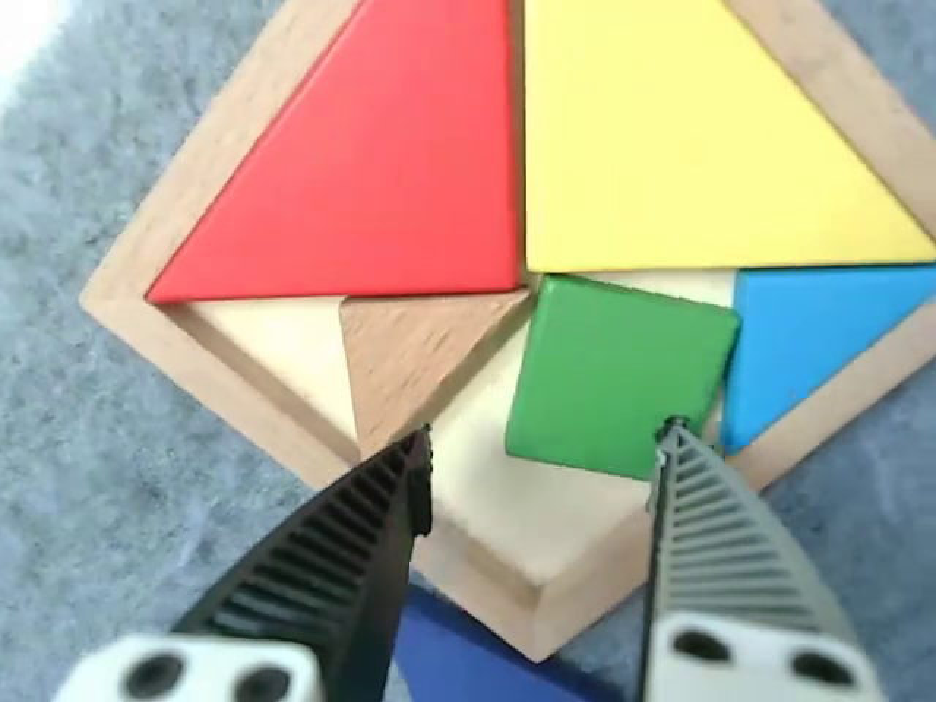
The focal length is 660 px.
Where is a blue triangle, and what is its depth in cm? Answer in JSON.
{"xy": [810, 344], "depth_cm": 12.9}
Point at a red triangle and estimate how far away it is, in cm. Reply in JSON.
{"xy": [380, 161], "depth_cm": 12.3}
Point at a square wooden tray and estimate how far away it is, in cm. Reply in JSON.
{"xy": [125, 296], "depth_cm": 13.8}
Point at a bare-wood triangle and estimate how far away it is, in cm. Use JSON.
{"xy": [417, 351], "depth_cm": 13.7}
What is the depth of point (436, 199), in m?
0.125
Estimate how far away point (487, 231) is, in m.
0.126
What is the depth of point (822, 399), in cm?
13.2
